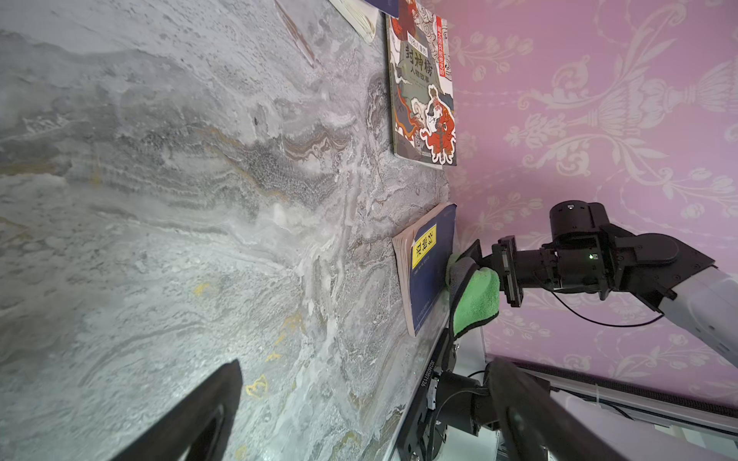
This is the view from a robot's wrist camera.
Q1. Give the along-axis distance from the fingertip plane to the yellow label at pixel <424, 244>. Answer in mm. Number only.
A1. 281

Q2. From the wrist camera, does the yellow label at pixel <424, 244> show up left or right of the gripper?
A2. right

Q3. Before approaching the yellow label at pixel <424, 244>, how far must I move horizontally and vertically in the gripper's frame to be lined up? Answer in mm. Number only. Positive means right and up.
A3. [89, -113]

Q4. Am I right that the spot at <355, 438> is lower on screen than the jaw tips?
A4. yes

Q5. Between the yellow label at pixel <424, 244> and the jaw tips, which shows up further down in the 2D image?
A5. the jaw tips

